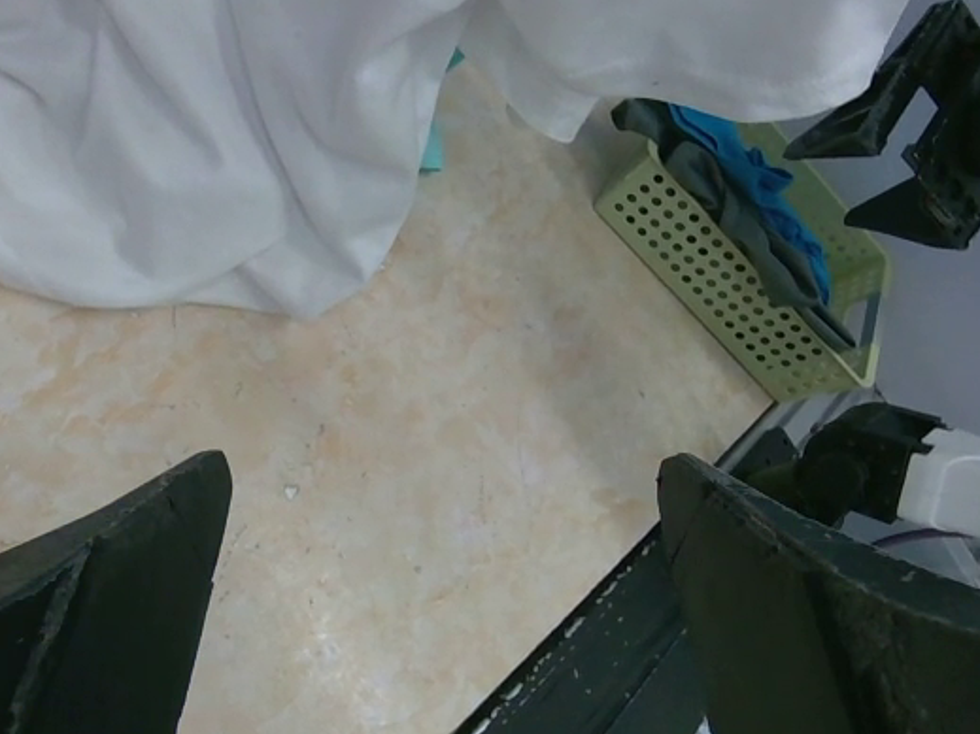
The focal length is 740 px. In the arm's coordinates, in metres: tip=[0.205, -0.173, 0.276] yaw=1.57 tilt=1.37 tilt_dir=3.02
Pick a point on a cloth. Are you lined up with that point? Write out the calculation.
Cloth: at (138, 114)
Where the gripper would land if lowered straight down: (177, 632)
Error right in the picture ≈ -0.074 m
Error up in the picture ≈ 0.221 m
Picture right, in the arm's axes = (cos(yaw), sin(yaw)) = (cos(1.57), sin(1.57)) = (0.001, 1.000)
Picture up, in the arm's axes = (-sin(yaw), cos(yaw)) = (-1.000, 0.001)
Move = error right × picture right + error up × picture up = -0.074 × (0.001, 1.000) + 0.221 × (-1.000, 0.001) = (-0.221, -0.074) m
Target = tip + move = (0.205, -0.173) + (-0.221, -0.074) = (-0.016, -0.247) m
Distance to move = √((-0.221)² + (-0.074)²) = 0.233 m
Lined up (within 0.02 m)? 0.233 ≥ 0.02, so no
